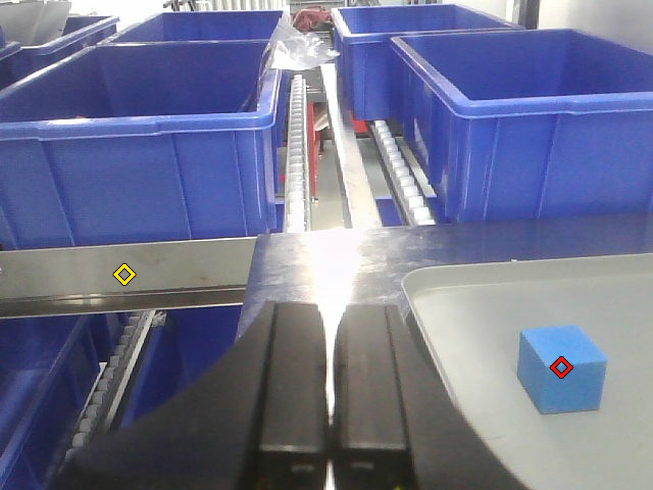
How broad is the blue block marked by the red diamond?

0.045 m

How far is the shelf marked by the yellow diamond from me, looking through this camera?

0.620 m

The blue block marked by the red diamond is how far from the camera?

0.260 m

